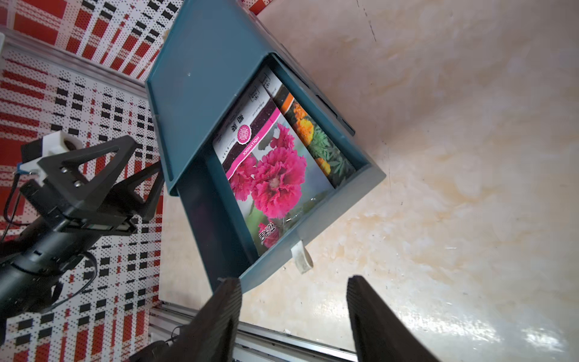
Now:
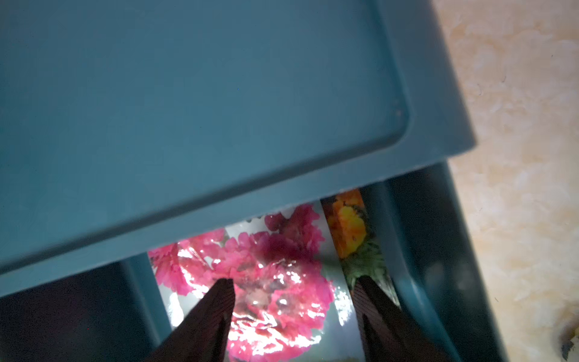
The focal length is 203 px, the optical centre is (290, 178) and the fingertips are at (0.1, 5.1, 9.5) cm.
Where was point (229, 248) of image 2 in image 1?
[259, 165]
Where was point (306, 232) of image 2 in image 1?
[286, 139]
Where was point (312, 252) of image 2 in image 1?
[291, 147]
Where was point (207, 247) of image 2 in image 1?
[251, 170]
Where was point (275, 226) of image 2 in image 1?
[274, 145]
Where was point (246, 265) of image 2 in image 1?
[267, 170]
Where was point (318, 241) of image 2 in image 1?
[292, 140]
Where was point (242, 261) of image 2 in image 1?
[265, 169]
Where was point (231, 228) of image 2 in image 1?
[258, 156]
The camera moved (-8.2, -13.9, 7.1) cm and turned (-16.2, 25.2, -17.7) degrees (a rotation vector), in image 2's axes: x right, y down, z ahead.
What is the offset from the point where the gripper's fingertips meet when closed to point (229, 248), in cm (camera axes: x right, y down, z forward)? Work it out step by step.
Match in image 1: (259, 165)
Lens distortion: small
With the camera's turn undone = (259, 165) rotated by (16.2, -25.2, 17.7) degrees = (166, 68)
Parallax in y = 68 - 248 = -180 px
Pixels from centre = 68 - 178 = -110 px
Depth = (focal length · move down - pixels from centre · move ahead) / parallax = (203 · (-13.9) - (-110) · 7.1) / (-180) = (-2821.7 - (-781)) / (-180) = -2040.7 / (-180) = 11.3 cm
Right of the camera ≈ -3.4 cm
Down from the camera ≈ 3.6 cm
Offset = (right, down, depth) - fingertips = (-3.4, 3.6, 11.3) - (0.1, 5.1, 9.5) = (-3.5, -1.5, 1.8) cm
Between the fingers? no
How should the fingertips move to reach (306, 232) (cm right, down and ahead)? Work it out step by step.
Match in image 1: (286, 139)
Lens distortion: small
With the camera's turn undone = (286, 139) rotated by (16.2, -25.2, 17.7) degrees = (211, 51)
Parallax in y = 51 - 232 = -181 px
Pixels from centre = 51 - 178 = -127 px
Depth = (focal length · move down - pixels from centre · move ahead) / parallax = (203 · (-13.9) - (-127) · 7.1) / (-181) = (-2821.7 - (-901.7)) / (-181) = -1920 / (-181) = 10.6 cm
Right of the camera ≈ 0.8 cm
Down from the camera ≈ 2.6 cm
Offset = (right, down, depth) - fingertips = (0.8, 2.6, 10.6) - (0.1, 5.1, 9.5) = (0.7, -2.5, 1.1) cm
Between the fingers? no
